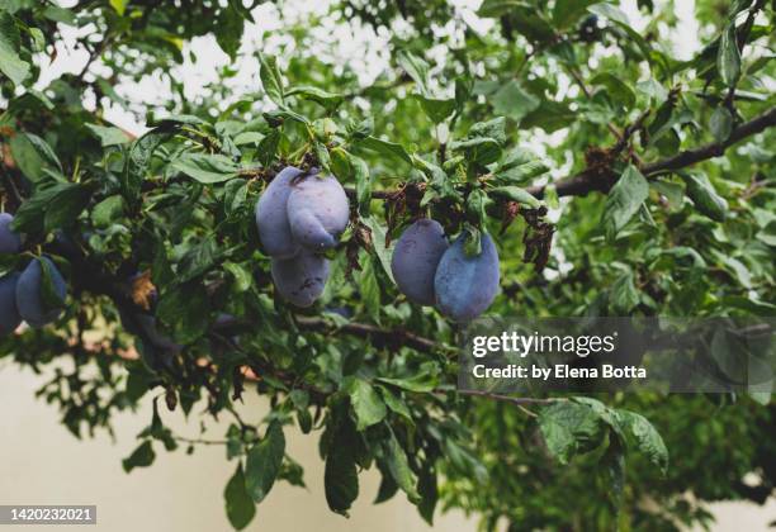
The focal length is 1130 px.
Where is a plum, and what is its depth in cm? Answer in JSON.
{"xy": [277, 215], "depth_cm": 58.1}
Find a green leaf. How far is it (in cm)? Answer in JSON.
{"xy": [264, 462], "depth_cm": 75.0}
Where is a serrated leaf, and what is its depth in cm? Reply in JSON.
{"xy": [340, 475], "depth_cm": 73.0}
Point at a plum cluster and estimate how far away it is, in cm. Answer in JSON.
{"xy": [301, 231], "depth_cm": 56.7}
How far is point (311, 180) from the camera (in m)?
0.579
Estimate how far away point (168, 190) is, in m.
0.750
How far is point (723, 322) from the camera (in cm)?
85.6
